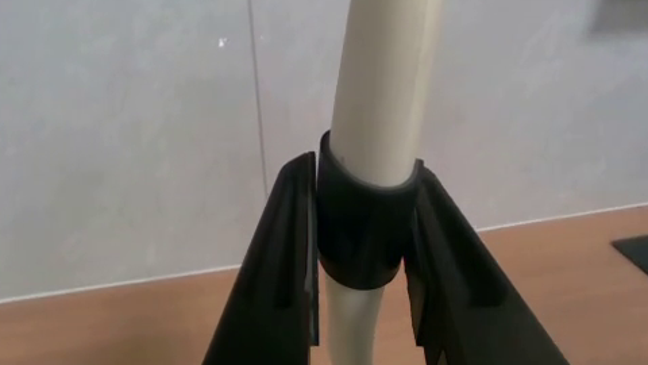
Query: For this image, is the camera closer to the spot at 506,172 or not, when compared with the spot at 270,98?
Result: No.
Query: Not the pixel distance, the real one: how far is the spot at 556,116 from the spot at 199,168, in inches? No need to be exact.
Result: 19 in.
Query: Range to the spot at 66,333, in inches? No need to be exact.
Result: 19 in.
Query: Estimate depth: the spot at 199,168. Use inches. No need to be exact.
Result: 20 in.
